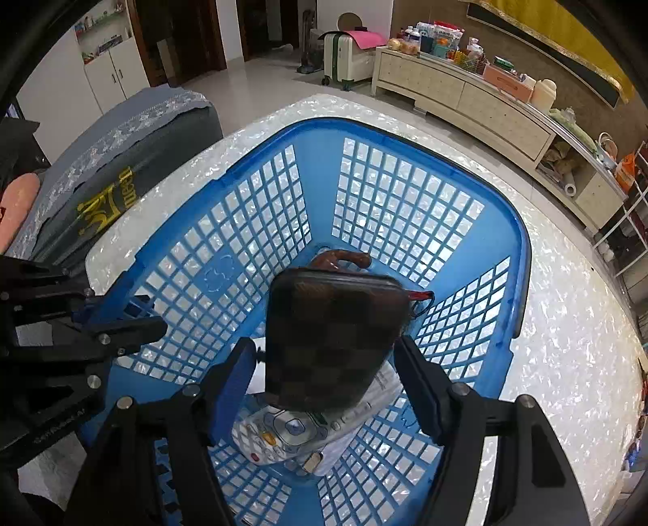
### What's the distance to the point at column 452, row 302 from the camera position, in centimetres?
approximately 18.3 centimeters

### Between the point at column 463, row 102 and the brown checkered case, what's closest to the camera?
the brown checkered case

